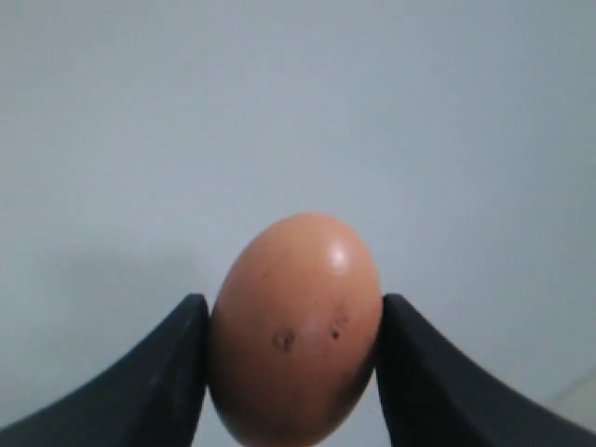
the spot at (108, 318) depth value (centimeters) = 34
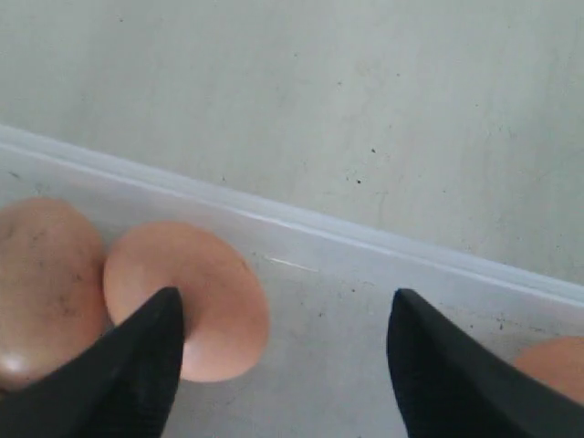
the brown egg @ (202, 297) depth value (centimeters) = 13
